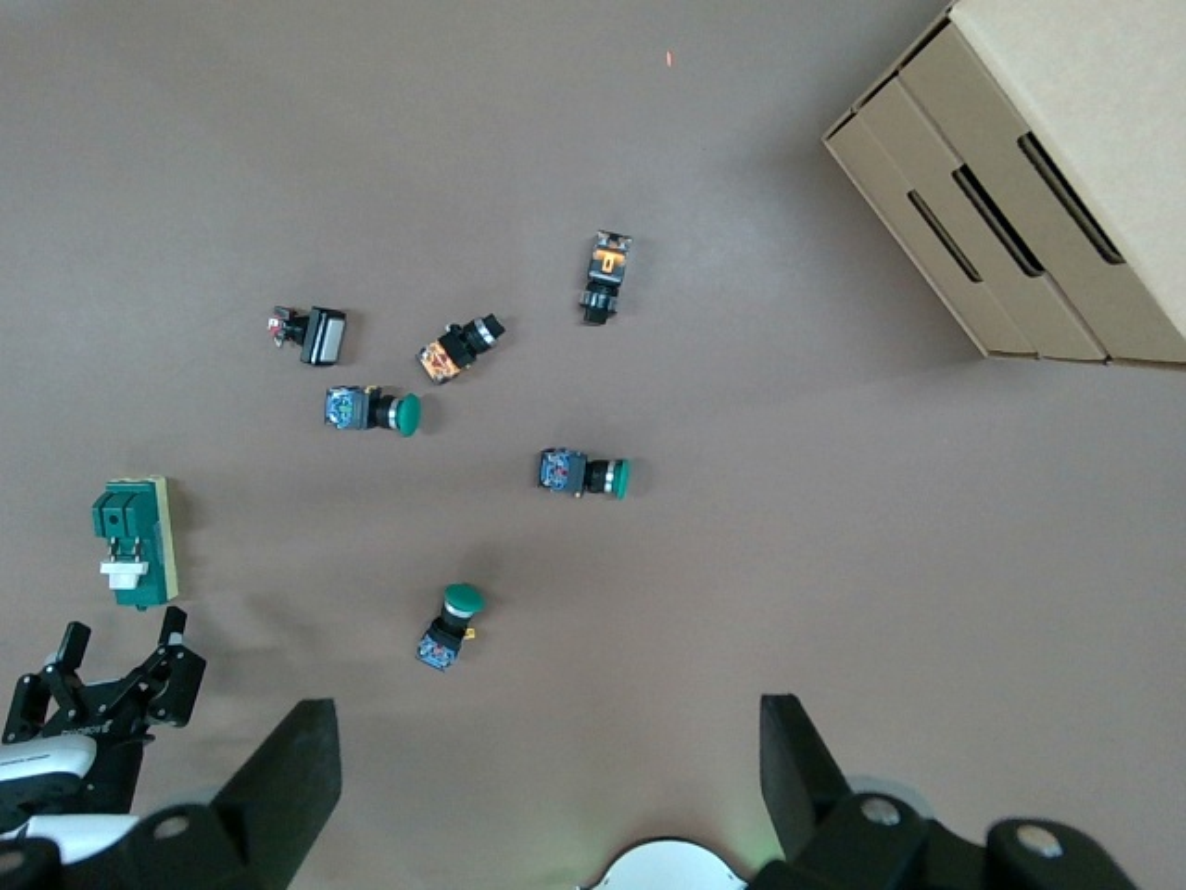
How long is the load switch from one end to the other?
0.123 meters
